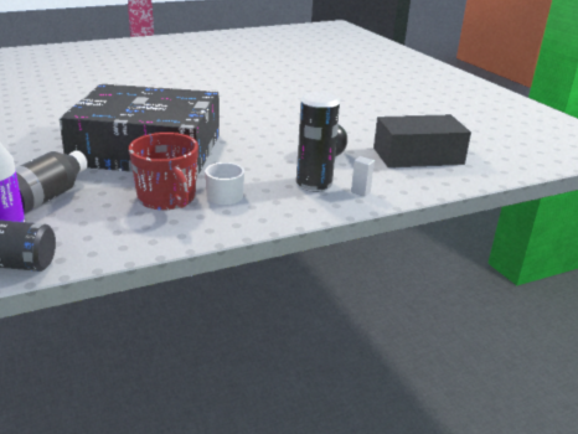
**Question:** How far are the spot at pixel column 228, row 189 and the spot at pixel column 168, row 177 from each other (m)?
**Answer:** About 0.08 m

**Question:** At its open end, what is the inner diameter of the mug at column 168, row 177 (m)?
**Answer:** About 0.08 m

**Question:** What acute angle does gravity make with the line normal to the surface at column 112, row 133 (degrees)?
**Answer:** About 90°

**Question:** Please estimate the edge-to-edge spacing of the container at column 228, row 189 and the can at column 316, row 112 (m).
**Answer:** About 0.08 m

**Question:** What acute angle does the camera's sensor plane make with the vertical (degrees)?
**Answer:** About 31°

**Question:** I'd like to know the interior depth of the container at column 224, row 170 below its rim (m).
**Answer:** About 0.03 m

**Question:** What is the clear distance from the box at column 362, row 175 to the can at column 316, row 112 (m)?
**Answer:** About 0.03 m

